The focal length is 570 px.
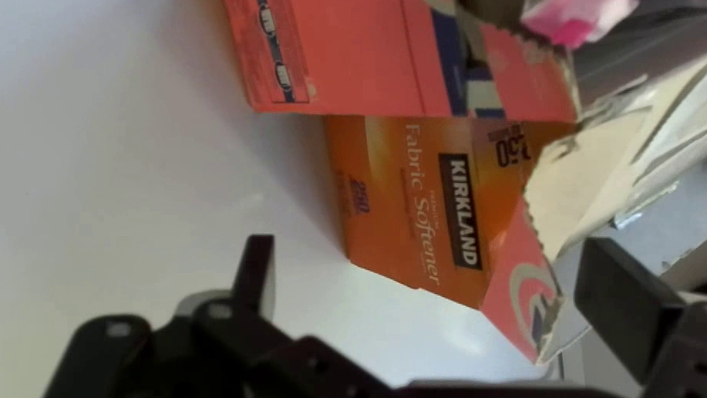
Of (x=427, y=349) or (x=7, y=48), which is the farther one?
(x=427, y=349)

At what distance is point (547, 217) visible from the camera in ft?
0.591

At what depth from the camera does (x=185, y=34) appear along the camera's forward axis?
30.1 centimetres

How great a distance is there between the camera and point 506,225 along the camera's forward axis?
25.7 centimetres

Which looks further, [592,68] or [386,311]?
[386,311]

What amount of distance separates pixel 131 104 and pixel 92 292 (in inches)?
3.97

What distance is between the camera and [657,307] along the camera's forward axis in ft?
0.424

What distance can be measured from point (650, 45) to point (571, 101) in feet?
0.161

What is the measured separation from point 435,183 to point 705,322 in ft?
0.544

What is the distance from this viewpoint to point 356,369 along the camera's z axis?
3.61 inches

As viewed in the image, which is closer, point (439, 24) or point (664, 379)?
point (664, 379)

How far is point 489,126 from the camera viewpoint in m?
0.249

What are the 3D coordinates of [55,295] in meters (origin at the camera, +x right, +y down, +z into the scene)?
(-0.151, 0.049, 0.279)

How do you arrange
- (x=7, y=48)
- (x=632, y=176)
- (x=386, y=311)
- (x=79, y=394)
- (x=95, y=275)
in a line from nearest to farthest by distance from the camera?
(x=79, y=394) < (x=632, y=176) < (x=7, y=48) < (x=95, y=275) < (x=386, y=311)

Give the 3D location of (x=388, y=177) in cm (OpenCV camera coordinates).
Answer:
(1.8, -1.2, 30.6)

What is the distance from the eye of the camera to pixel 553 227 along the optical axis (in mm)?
185

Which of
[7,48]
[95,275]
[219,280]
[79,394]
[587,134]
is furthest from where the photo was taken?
[219,280]

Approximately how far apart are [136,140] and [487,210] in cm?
18.2

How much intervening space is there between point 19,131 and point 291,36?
139 mm

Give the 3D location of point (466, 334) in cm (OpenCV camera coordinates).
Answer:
(8.7, 10.4, 44.3)

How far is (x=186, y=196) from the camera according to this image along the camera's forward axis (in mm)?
312

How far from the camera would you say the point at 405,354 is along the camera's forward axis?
41.1 cm

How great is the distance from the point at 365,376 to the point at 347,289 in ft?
0.952
